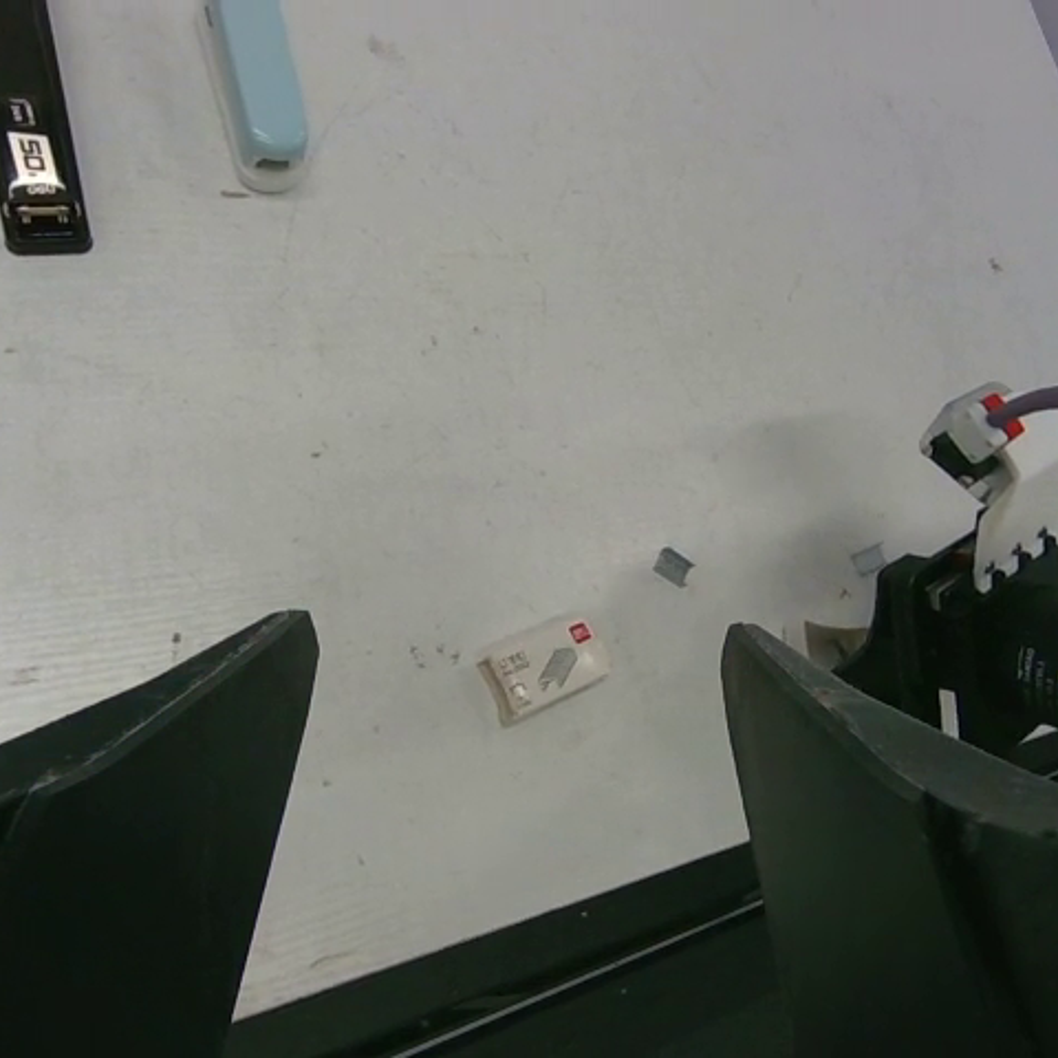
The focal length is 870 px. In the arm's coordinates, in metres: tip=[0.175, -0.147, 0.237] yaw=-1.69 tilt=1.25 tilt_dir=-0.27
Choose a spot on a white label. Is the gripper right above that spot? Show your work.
White label: pixel (36, 175)
Spot straight below the gripper: (306, 747)
Error right in the image ≈ -0.130 m
Error up in the image ≈ 0.207 m
Image right, in the arm's axes = (cos(yaw), sin(yaw)) = (cos(-1.69), sin(-1.69)) = (-0.119, -0.993)
Image up, in the arm's axes = (-sin(yaw), cos(yaw)) = (0.993, -0.119)
Move = error right × image right + error up × image up = -0.130 × (-0.119, -0.993) + 0.207 × (0.993, -0.119) = (0.221, 0.104) m
Target = tip + move = (0.175, -0.147) + (0.221, 0.104) = (0.396, -0.043) m
Length of the move = √(0.221² + 0.104²) = 0.244 m
Lined up (within 0.02 m)? 0.244 ≥ 0.02, so no
